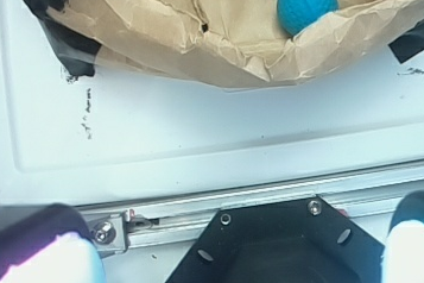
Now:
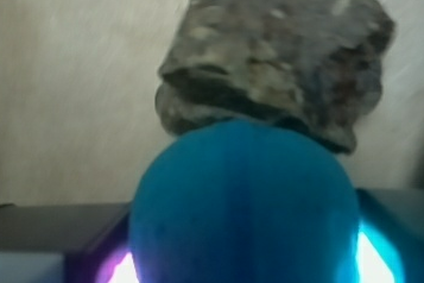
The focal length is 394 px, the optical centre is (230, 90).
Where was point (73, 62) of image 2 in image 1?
out of view
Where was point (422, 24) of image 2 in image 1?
out of view
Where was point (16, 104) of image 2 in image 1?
out of view
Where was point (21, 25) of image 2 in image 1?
out of view
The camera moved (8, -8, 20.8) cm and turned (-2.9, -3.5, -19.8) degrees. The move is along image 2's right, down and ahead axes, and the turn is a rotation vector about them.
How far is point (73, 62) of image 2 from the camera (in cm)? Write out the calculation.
Same point in image 1: out of view, so can't triangulate
Depth ~ 7.8 cm
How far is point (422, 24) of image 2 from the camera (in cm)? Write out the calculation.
Same point in image 1: out of view, so can't triangulate
Depth ~ 7.4 cm
